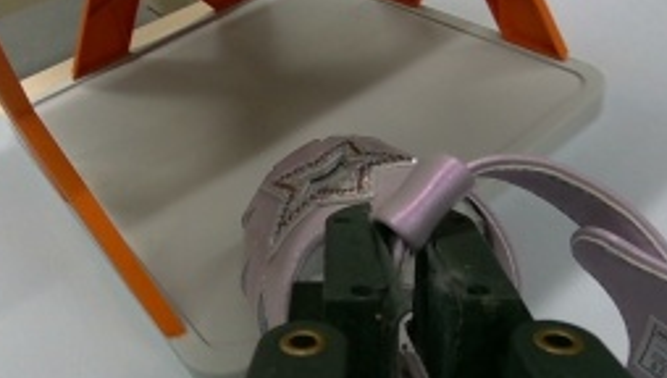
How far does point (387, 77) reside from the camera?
1.055 feet

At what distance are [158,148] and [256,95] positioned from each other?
6.2 cm

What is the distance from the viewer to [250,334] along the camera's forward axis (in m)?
0.21

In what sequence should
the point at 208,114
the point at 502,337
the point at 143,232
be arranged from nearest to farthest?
the point at 502,337
the point at 143,232
the point at 208,114

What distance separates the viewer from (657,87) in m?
0.29

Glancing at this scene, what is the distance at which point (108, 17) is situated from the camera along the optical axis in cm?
37.0

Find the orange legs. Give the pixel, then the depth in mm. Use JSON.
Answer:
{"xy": [74, 192], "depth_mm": 199}

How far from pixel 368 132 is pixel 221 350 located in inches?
5.22

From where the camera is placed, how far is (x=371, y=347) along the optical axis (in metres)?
0.08

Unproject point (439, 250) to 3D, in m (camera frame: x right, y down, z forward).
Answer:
(0.018, 0.010, 0.094)

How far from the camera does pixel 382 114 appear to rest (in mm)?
297

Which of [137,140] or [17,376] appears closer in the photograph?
[17,376]

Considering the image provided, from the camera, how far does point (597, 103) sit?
0.28 meters

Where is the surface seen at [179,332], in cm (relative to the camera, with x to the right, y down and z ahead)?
(-5.6, 5.3, 20.9)

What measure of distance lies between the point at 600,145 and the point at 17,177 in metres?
0.31

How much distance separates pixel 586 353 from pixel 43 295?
24.4 cm

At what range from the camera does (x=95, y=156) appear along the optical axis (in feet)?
1.01

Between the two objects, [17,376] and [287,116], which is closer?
[17,376]
